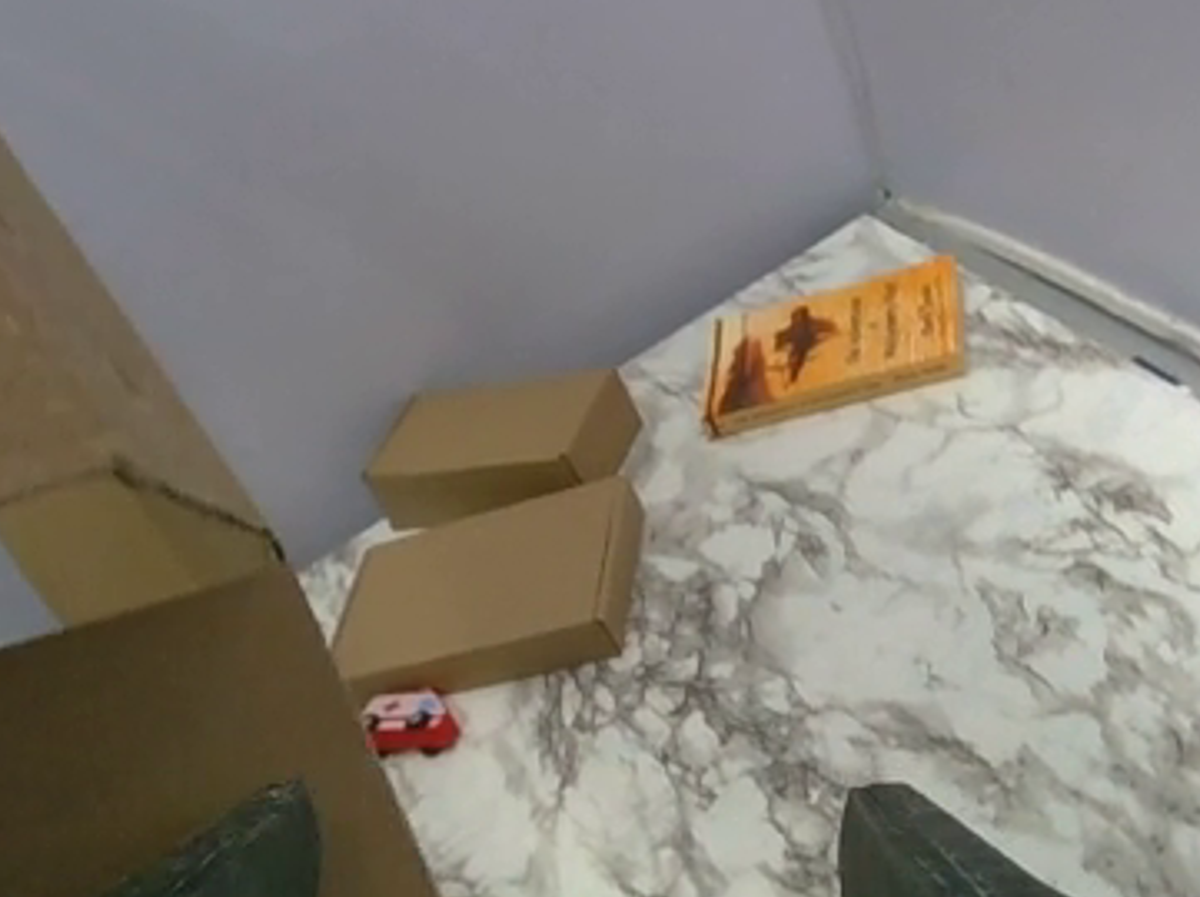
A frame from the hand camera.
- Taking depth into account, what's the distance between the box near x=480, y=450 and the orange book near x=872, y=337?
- 0.274 metres.
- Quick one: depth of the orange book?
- 0.857 metres.
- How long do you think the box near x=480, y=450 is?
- 0.198 metres.
